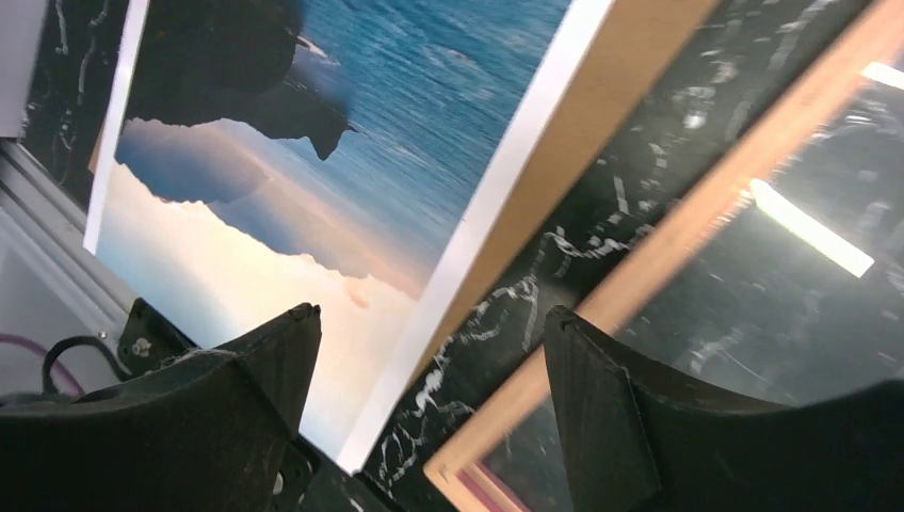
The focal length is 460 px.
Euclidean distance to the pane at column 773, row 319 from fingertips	16.3 centimetres.
